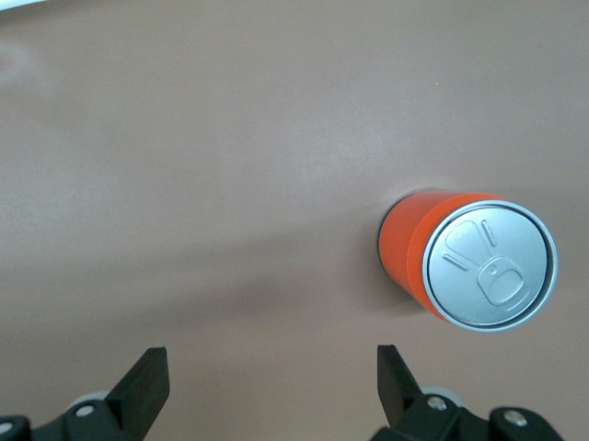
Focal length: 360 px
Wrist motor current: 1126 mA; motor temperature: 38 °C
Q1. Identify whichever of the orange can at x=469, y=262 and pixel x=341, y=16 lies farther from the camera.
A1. Pixel x=341, y=16.

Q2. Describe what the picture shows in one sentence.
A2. An orange can with a silver pull-tab lid is on a plain greyish-beige surface, with two black gripper fingers at the bottom edge of the view.

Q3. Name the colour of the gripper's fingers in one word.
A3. Black

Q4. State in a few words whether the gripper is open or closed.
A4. The gripper is open.

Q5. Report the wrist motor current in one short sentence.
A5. The wrist motor current is 1126 mA.

